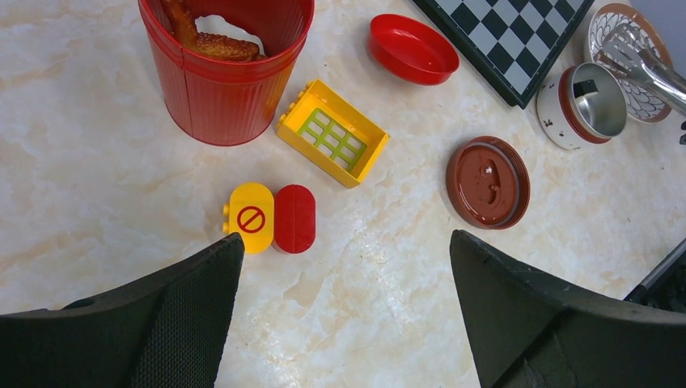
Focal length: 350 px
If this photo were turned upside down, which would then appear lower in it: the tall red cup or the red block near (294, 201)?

The tall red cup.

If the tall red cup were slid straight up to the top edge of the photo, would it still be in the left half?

Yes.

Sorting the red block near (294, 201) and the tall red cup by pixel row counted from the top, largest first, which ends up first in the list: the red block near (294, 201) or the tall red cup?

The red block.

